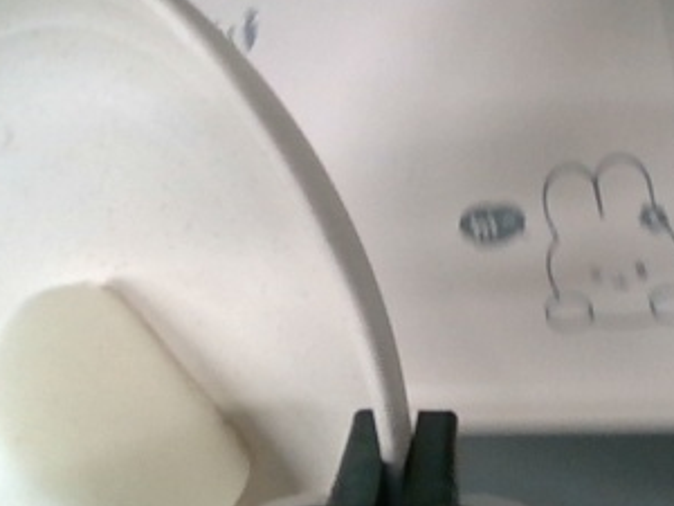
> how far away is point 261,405 from the camera in this shot
Answer in millimetres.
Point 261,405 lies at roughly 190 millimetres from the camera.
> what is distance of point 216,356 to the camera
Answer in millimetres.
Relative to the camera, point 216,356 sits at a depth of 193 millimetres.
> How far from the camera would you say point 643,365 is (millimetres)?
The camera's distance to point 643,365 comes out to 315 millimetres.
> What is the depth value of point 144,383 (millimetres)?
Point 144,383 is at a depth of 193 millimetres.
> Distance of point 436,383 from the lens (millimetres)?
The range from the camera to point 436,383 is 365 millimetres.
